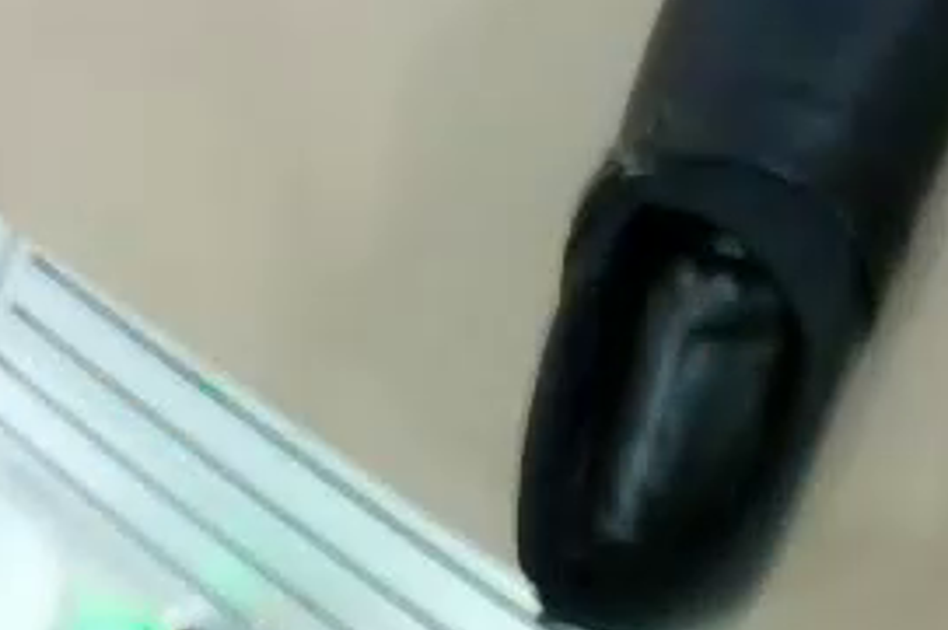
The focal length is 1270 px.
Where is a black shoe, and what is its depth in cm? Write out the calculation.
Pixel: (820, 47)
Edge pixels: (631, 105), (910, 226)
Span in pixels = √((910 - 631)² + (226 - 105)²) = 304 px
Real span ≈ 7.2 cm
Depth = focal length · real span / span in pixels = 1270 · 7.2 / 304 = 30.1 cm
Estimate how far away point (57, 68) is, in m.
0.443
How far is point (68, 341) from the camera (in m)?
0.630
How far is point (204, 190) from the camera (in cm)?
42.5
